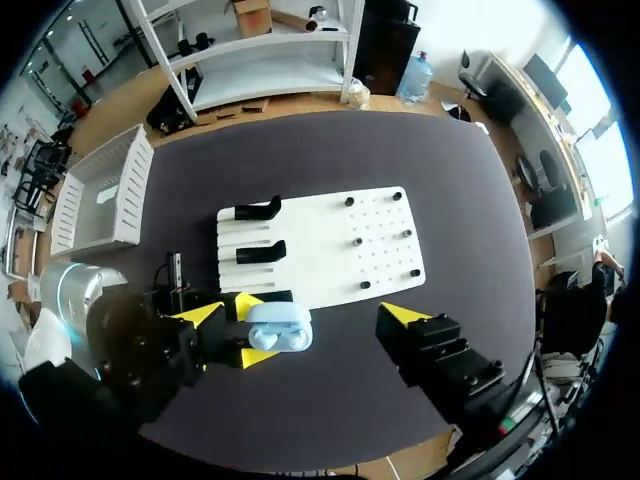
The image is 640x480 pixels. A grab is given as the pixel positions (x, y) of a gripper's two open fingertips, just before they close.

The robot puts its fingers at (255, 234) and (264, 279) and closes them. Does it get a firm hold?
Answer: Yes

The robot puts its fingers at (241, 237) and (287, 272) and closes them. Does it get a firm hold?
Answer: No

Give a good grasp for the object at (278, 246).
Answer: [[262, 240], [264, 271]]

